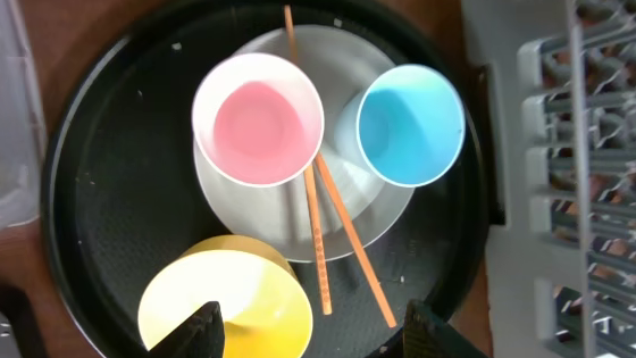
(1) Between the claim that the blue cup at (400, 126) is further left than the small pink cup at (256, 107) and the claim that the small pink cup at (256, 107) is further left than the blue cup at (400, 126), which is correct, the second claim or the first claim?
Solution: The second claim
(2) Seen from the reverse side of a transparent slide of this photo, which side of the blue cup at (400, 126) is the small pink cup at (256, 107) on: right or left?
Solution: Right
